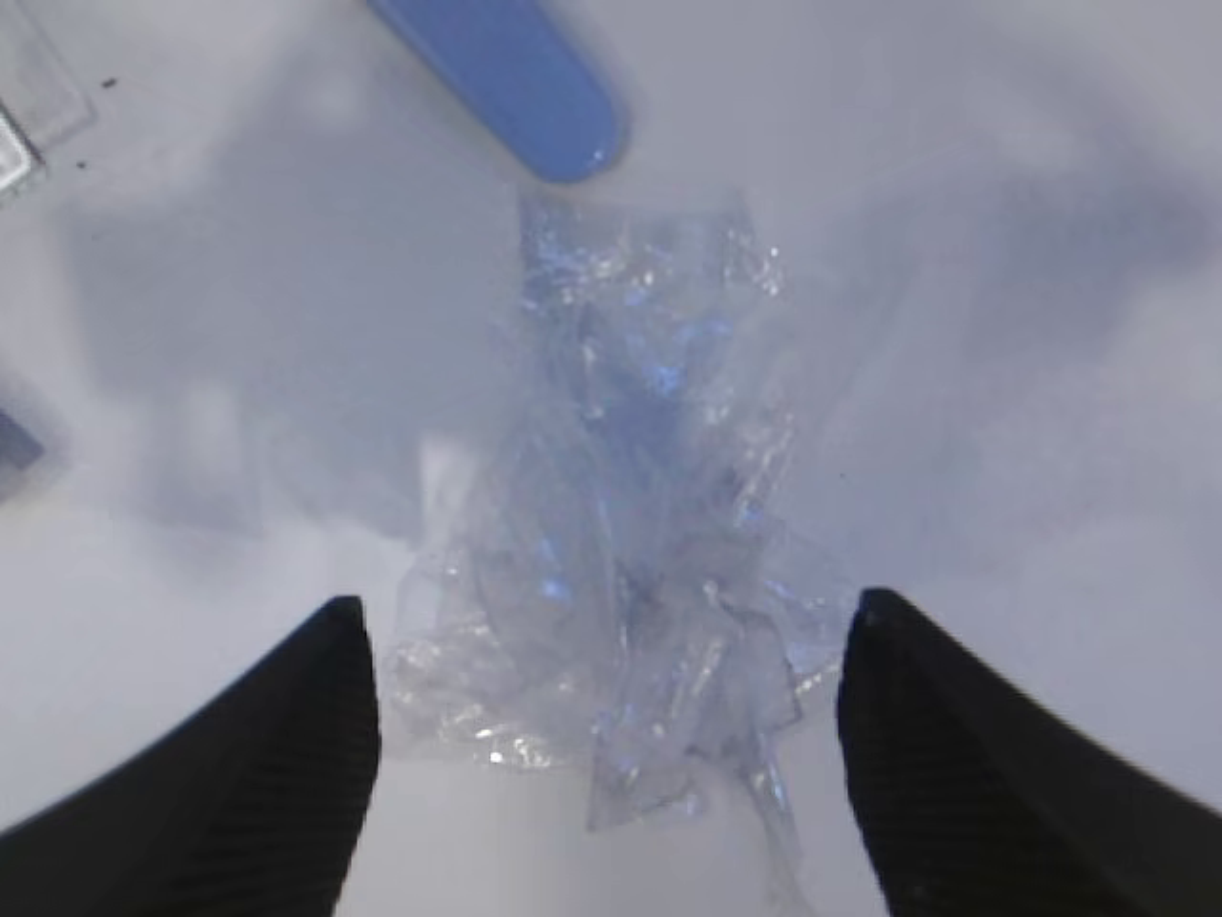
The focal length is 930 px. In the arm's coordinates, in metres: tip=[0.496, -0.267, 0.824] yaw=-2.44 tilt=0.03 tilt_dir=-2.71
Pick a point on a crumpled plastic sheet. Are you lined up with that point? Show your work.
Crumpled plastic sheet: at (629, 575)
Where the gripper would land: (595, 493)
Gap right in the picture ~ 0.006 m
Gap up in the picture ~ -0.015 m
Picture right, in the arm's axes = (cos(yaw), sin(yaw)) = (cos(-2.44), sin(-2.44)) = (-0.764, -0.645)
Picture up, in the arm's axes = (-sin(yaw), cos(yaw)) = (0.645, -0.764)
Move = gap right * picture right + gap up * picture up = 0.006 * (-0.764, -0.645) + (-0.015) * (0.645, -0.764) = (-0.014, 0.008) m
Goal = tip + move = (0.496, -0.267) + (-0.014, 0.008) = (0.482, -0.259) m
Length of the move = sqrt((-0.014)**2 + 0.008**2) = 0.016 m
Lined up (within 0.02 m)? 0.016 < 0.02, so yes
